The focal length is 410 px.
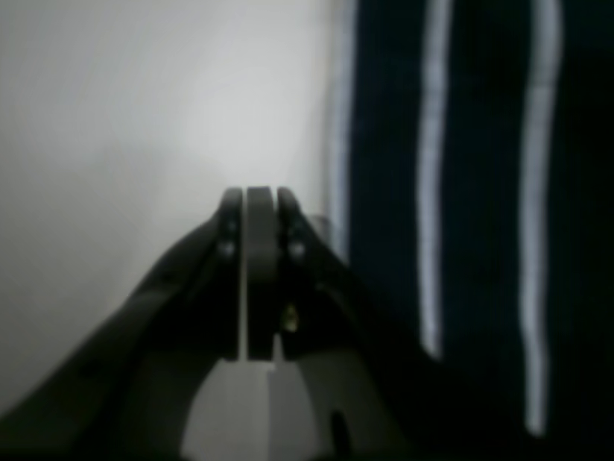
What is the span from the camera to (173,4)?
0.132 m

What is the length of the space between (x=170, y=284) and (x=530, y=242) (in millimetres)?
115

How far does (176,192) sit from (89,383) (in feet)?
0.291

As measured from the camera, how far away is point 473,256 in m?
0.139

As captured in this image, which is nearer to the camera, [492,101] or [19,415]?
[19,415]

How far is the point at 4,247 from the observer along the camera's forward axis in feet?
0.462

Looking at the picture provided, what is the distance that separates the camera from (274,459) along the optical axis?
13.0cm

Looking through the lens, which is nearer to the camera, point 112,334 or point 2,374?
point 112,334

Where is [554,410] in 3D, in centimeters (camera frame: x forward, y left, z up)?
(13.6, -7.6, -5.6)

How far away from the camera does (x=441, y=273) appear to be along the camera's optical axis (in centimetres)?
13.9

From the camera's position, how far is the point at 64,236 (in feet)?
0.451

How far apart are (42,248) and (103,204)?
0.030m

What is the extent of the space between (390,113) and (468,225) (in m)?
0.044

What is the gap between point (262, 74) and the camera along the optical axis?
0.428ft

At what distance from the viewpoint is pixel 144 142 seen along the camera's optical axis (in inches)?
5.28

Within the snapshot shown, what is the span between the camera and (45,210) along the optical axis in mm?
139

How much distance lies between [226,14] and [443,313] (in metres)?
0.121

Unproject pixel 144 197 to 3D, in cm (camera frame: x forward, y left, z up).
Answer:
(13.4, 5.6, 1.2)

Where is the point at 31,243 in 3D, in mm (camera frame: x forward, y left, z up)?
(139, 103, -5)

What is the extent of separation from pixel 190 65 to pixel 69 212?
0.068 m
